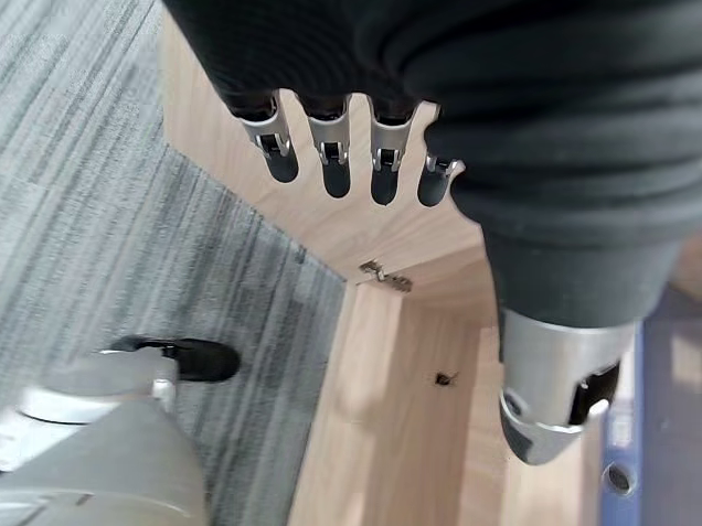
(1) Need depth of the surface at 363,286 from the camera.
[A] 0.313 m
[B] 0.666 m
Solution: [B]
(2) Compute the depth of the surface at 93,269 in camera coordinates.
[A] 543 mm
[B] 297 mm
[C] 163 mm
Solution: [A]
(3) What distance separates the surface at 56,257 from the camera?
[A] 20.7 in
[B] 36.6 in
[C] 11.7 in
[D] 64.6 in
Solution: [A]
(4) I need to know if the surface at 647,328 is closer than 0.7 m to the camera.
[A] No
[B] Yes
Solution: [B]
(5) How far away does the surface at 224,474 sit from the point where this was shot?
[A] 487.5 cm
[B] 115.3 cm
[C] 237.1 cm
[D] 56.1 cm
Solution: [D]
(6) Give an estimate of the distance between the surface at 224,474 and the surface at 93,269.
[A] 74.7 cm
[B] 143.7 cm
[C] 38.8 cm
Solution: [C]
